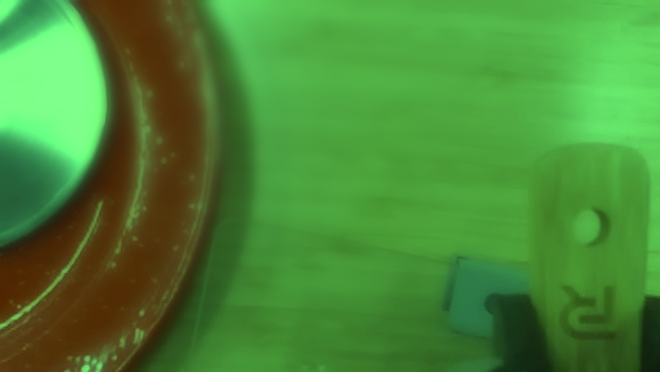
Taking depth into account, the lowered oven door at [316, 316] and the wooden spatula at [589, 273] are 7 inches apart.
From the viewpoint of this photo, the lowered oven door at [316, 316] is 12 inches away.
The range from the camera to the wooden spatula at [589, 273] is 6 inches.
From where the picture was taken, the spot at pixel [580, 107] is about 12 inches away.
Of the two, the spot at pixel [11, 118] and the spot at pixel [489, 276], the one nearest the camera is the spot at pixel [489, 276].
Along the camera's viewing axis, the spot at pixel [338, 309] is 12 inches out.
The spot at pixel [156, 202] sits 12 inches from the camera.
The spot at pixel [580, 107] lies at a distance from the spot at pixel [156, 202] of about 7 inches.
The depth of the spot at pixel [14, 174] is 12 inches.
